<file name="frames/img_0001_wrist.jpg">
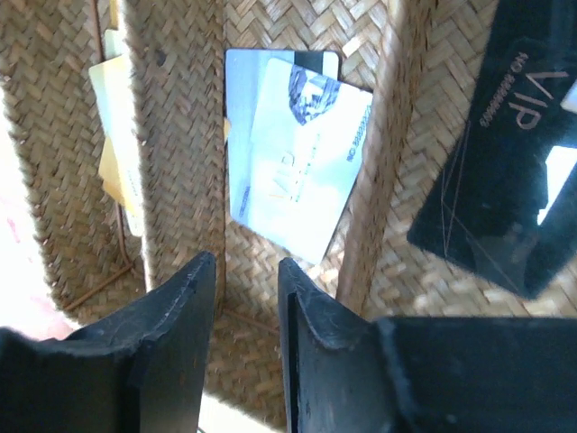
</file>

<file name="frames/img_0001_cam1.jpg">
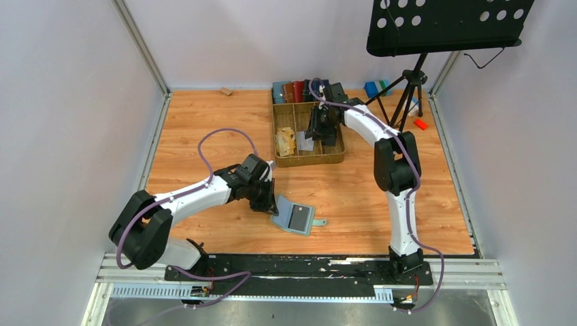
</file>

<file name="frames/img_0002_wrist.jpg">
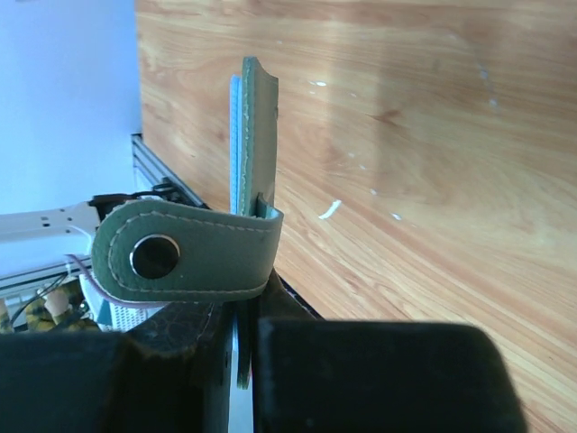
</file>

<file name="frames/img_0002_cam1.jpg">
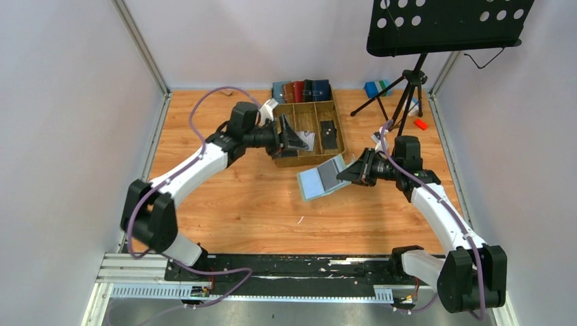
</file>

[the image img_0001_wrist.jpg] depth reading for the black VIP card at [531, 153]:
6 inches
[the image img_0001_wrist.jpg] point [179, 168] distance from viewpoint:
7 inches
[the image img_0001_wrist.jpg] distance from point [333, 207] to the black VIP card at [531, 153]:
3 inches
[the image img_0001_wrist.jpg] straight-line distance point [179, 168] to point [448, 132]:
4 inches
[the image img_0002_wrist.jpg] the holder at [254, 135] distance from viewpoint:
4 inches
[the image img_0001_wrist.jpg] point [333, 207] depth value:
7 inches
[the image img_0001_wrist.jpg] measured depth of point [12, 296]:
15 inches
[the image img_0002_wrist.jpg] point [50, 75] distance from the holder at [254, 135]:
29 inches
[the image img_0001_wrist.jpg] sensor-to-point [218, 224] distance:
8 inches
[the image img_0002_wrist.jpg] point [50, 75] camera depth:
26 inches
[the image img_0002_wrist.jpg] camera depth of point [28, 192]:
29 inches
